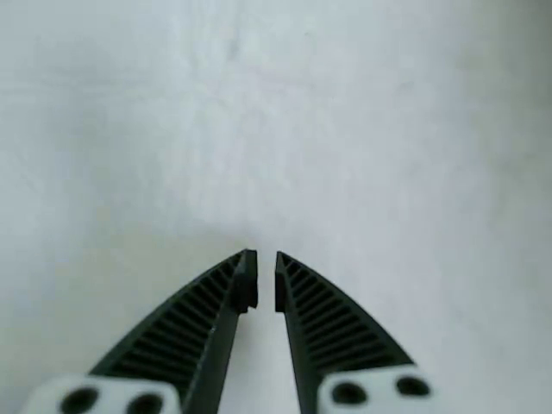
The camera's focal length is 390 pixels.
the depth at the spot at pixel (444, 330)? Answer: 5.5 inches
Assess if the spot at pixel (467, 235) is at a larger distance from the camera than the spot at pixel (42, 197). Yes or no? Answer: no
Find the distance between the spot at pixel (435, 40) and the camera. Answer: 6.3 inches
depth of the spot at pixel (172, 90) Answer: 6.8 inches
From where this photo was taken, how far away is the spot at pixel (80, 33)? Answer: 7.2 inches
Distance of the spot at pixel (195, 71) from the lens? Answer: 6.8 inches
